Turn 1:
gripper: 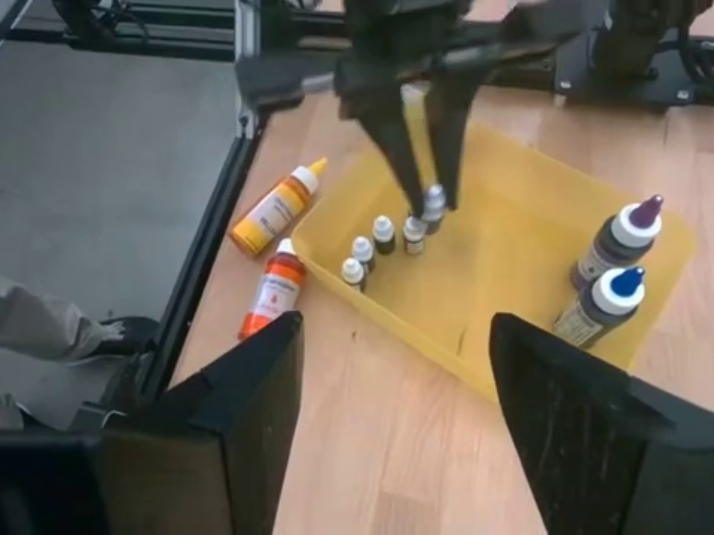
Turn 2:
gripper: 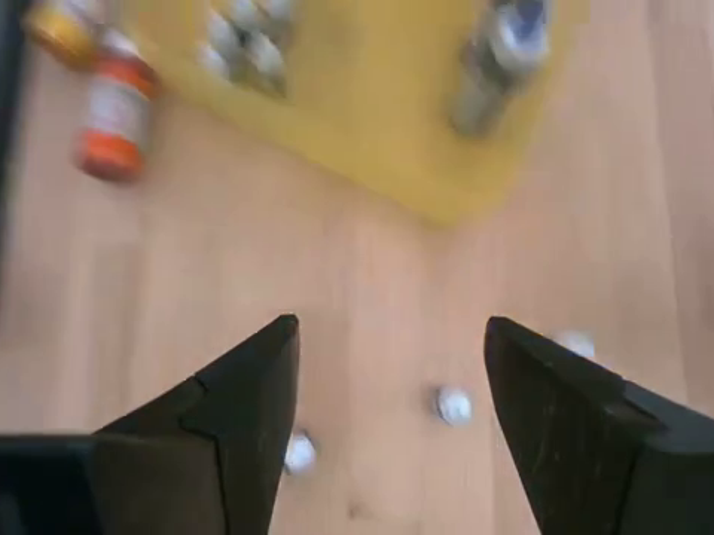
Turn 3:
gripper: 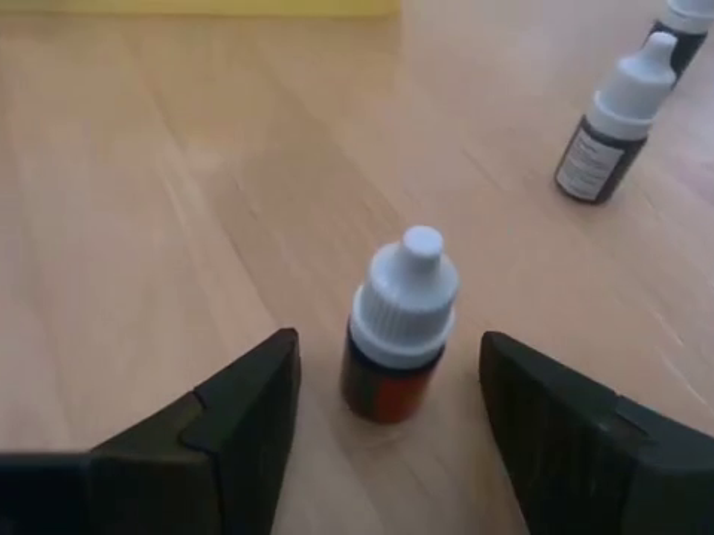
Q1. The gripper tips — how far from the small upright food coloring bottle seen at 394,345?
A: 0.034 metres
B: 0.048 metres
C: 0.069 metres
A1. A

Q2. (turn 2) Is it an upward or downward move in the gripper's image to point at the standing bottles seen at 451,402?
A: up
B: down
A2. B

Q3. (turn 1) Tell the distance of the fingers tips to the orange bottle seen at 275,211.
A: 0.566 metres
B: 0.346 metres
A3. B

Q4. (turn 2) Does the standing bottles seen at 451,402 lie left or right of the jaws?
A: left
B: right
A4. B

